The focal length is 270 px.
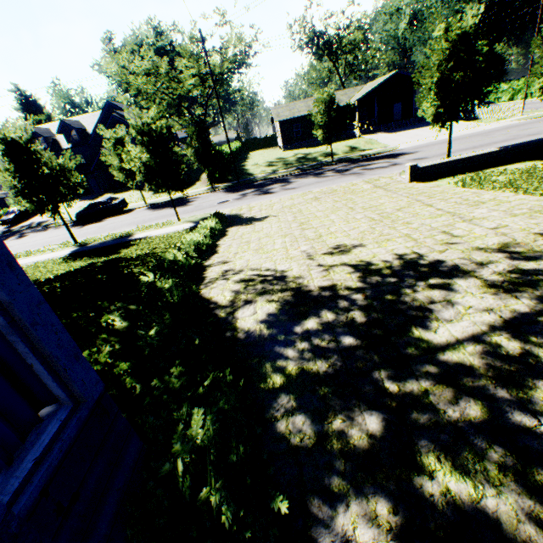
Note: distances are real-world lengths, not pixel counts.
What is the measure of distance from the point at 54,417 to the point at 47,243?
24644 mm

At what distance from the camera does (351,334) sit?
4109mm

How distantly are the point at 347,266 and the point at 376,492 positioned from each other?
4.19m

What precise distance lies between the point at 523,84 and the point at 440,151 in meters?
39.7

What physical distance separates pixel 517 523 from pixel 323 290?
3.71 meters

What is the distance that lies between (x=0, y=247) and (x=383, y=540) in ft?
10.9

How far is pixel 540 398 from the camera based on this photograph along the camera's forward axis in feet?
9.07

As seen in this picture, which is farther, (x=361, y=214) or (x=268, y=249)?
(x=361, y=214)

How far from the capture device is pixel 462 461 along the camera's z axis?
2.44 meters

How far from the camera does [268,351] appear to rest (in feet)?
13.6

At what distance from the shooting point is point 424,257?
5.63m

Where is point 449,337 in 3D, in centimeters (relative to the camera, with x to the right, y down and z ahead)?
(241, 89, 369)

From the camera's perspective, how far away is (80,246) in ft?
55.8

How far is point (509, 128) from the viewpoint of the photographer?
906 inches

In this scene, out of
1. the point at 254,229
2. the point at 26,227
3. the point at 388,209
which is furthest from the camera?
the point at 26,227

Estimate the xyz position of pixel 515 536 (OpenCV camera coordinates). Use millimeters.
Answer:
(1774, 1928, 1975)

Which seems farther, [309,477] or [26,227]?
[26,227]

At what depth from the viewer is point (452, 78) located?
45.3ft

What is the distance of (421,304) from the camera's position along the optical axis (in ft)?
14.4

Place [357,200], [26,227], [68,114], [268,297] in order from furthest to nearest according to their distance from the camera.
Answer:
[68,114]
[26,227]
[357,200]
[268,297]

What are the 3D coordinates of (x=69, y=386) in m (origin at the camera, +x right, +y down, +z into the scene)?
(-1.37, 0.78, 1.84)

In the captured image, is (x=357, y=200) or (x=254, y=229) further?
(x=357, y=200)

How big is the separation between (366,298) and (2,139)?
19178 mm
